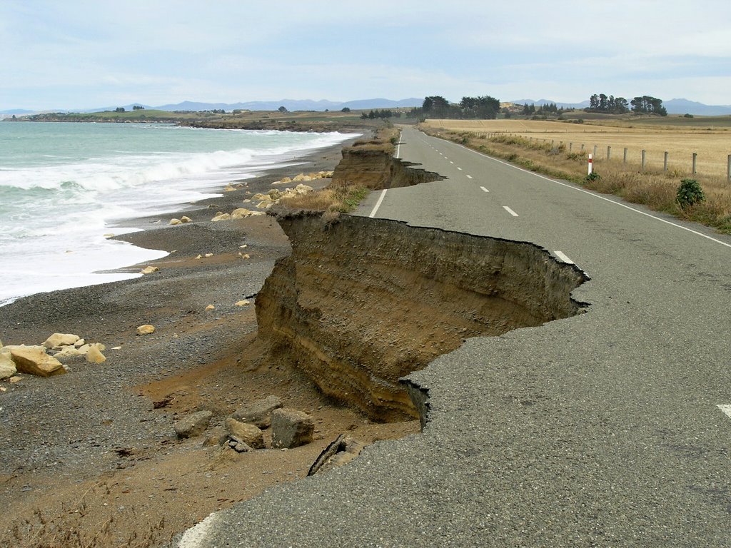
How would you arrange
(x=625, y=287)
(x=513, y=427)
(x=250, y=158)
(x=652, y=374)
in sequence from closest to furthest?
(x=513, y=427) < (x=652, y=374) < (x=625, y=287) < (x=250, y=158)

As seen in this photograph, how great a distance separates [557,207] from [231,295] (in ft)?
28.6

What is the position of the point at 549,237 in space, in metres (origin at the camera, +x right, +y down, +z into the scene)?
(3.10, -0.61, 11.28)

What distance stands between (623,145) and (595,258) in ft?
168

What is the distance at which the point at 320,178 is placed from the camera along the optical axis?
4403 centimetres

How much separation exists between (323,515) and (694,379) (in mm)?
3416

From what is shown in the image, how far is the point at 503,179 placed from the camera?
931 inches

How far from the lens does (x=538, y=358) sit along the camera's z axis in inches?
233

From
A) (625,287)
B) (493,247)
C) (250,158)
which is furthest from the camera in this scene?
(250,158)

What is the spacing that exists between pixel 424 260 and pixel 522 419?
6489 millimetres

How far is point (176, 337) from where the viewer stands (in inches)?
575

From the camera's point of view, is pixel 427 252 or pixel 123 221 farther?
pixel 123 221

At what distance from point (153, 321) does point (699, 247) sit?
1191 centimetres

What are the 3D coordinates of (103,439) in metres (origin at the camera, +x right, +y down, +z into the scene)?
(-3.87, 2.45, 9.89)

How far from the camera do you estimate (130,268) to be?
70.3 ft

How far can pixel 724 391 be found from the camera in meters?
5.18

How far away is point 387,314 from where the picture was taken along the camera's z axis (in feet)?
35.4

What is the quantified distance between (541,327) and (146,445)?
590cm

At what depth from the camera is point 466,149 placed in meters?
46.8

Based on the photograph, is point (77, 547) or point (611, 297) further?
point (611, 297)

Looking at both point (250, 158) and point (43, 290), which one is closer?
point (43, 290)

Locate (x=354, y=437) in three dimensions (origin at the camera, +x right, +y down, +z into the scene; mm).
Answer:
(-120, 1767, 7254)

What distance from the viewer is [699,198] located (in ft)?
51.4
